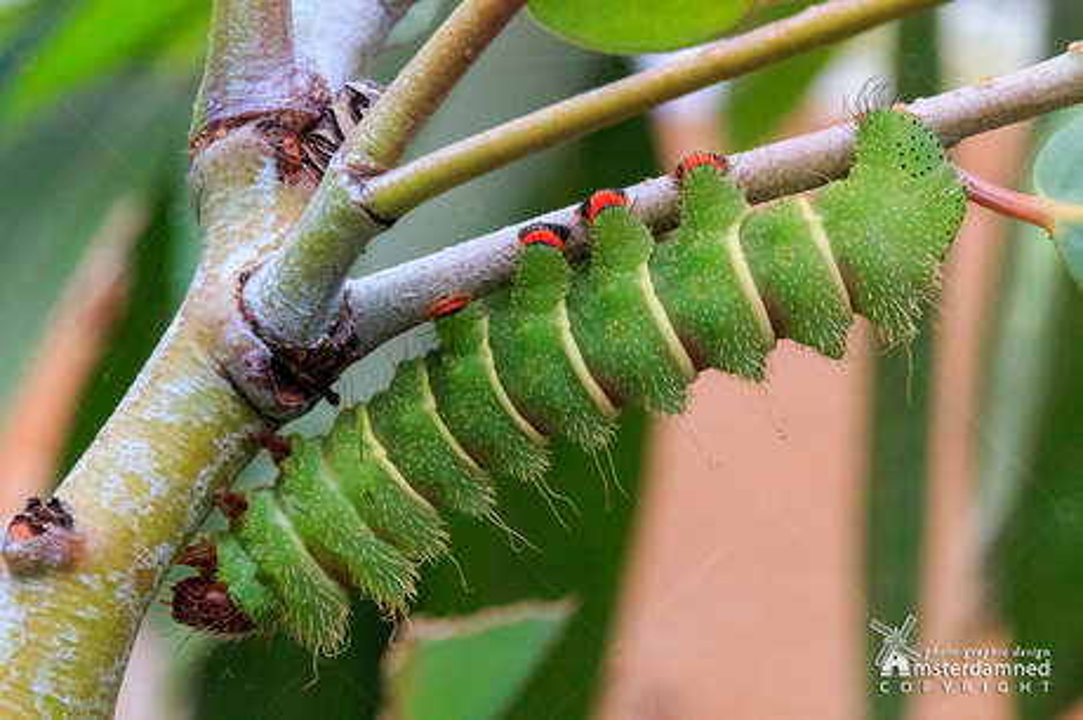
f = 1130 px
Prompt: Distance from camera: which is greater, the spot at (224, 361) or the spot at (495, 325)?
Response: Of the spot at (224, 361) and the spot at (495, 325), the more remote from the camera is the spot at (495, 325).

Prompt: which of the spot at (540, 300) and the spot at (1062, 356) does the camera see from farther away
Response: In this photo, of the spot at (540, 300) and the spot at (1062, 356), the more distant one is the spot at (1062, 356).

Prompt: Distance of the thin twig at (1011, 201) from the lens?
Response: From the lens, the thin twig at (1011, 201) is about 10.7 cm away.

Prompt: Measure how far the spot at (1062, 356) and the spot at (540, 300) are from each other.
Response: The spot at (1062, 356) and the spot at (540, 300) sit about 8.1 cm from each other.

